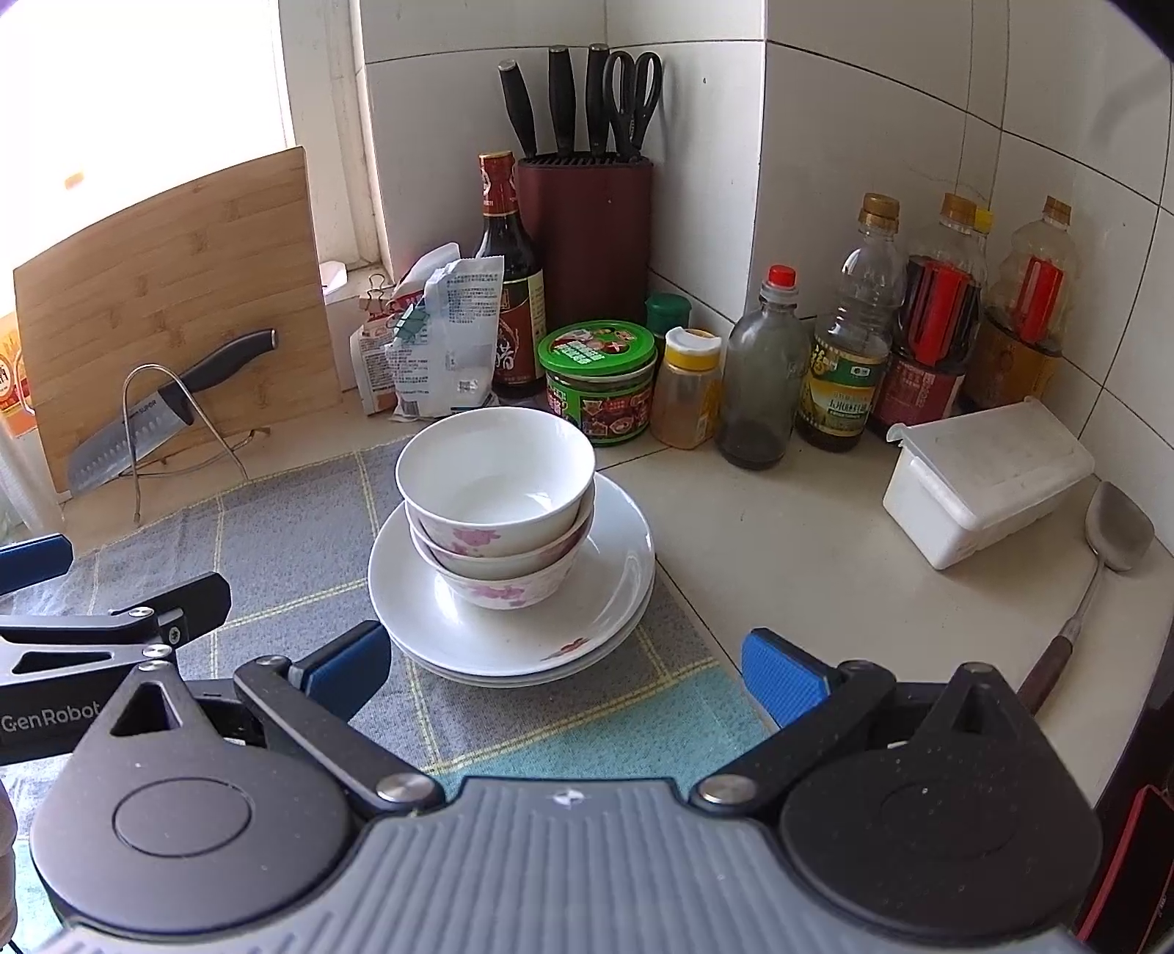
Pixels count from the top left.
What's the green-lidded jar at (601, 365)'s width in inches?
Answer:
3.6
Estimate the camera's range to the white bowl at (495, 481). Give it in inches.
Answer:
13.0
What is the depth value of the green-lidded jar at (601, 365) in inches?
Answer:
17.0
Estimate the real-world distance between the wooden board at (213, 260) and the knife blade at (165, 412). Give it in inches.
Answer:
5.7
